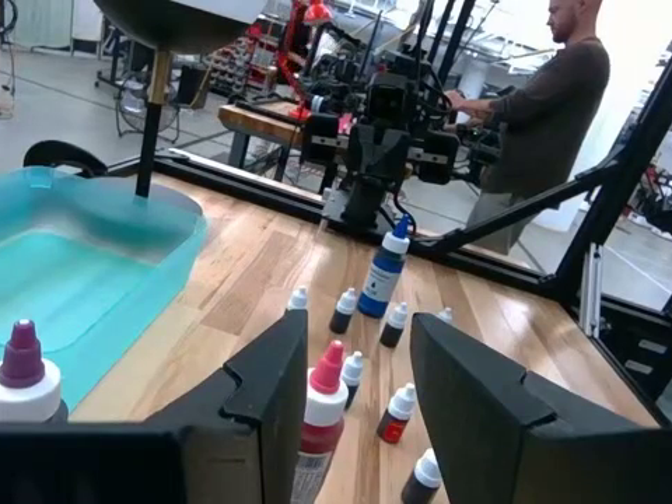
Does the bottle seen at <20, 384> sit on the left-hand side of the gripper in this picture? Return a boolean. True
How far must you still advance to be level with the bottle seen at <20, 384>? 47 mm.
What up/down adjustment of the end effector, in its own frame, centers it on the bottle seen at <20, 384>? Down: 49 mm.
